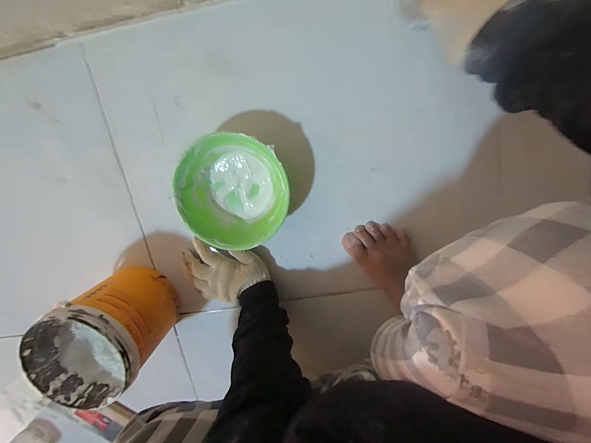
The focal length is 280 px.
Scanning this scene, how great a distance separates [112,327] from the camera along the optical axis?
0.370 m

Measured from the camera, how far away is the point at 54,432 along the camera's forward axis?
646 millimetres

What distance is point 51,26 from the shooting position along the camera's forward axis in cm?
37.6

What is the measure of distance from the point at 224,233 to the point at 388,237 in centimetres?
26.8

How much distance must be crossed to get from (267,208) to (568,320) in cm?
38.6

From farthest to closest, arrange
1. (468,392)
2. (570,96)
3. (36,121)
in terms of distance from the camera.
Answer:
(36,121) → (570,96) → (468,392)

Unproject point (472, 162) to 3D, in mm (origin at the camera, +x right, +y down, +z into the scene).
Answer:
(275, -92, 431)

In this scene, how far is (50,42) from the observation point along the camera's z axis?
0.413 meters

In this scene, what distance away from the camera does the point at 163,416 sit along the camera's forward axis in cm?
34.7

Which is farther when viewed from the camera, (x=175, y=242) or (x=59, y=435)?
(x=59, y=435)

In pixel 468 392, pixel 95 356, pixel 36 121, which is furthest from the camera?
pixel 36 121

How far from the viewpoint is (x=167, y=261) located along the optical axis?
0.538 meters

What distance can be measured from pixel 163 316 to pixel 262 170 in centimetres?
30.3

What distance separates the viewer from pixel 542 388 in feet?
0.415

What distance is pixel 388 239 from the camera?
45.6 centimetres

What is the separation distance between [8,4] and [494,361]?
0.588 meters

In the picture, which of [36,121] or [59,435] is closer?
[36,121]

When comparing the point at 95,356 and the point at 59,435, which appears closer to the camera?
the point at 95,356

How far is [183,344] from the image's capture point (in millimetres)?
562

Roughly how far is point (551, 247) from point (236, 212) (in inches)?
15.90

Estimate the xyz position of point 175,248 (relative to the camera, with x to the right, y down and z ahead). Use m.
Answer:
(-0.238, 0.053, 0.546)

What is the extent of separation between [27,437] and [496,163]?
111.3 centimetres

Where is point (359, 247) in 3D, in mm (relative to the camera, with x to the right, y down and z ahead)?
(107, 44, 461)
